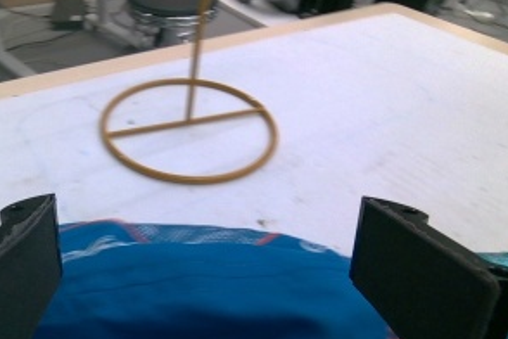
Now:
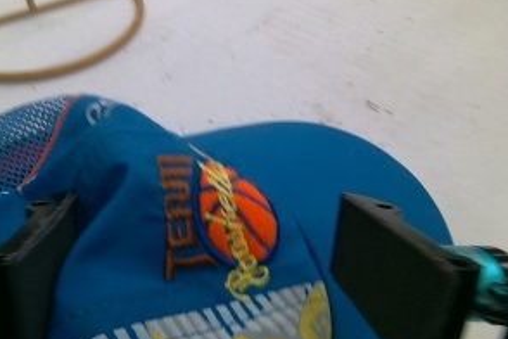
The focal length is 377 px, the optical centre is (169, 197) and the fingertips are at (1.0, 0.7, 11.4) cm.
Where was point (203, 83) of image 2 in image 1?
[329, 212]
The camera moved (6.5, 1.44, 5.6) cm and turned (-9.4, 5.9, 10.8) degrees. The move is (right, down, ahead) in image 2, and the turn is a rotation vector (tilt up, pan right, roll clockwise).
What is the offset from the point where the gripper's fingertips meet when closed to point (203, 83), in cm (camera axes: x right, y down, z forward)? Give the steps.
Same point in image 1: (329, 212)
Lens distortion: small
Corrected for the turn = (329, 212) rotated by (9.4, -5.9, -10.8) degrees = (281, 125)
Shift in x = 281 − 203 = 78 px
Pixels from centre = 281 − 169 = 112 px
Depth = (focal length × move right − pixels from centre × move ahead) / shift = (377 × 6.5 − 112 × 5.6) / 78 = (2450.5 − 627.2) / 78 = 1823.3 / 78 = 23.4 cm
Right of the camera = (x − centre x) × depth / focal length = (203 − 169) × 23.4 / 377 = 2.1 cm
Down from the camera = (y − centre y) × depth / focal length = (83 − 197) × 23.4 / 377 = -7.1 cm
From the fingertips = (right, down, depth) − fingertips = (2.1, -7.1, 23.4) − (1.0, 0.7, 11.4) = (1.1, -7.8, 12.0) cm
If I closed now, would that point be between the fingertips? no
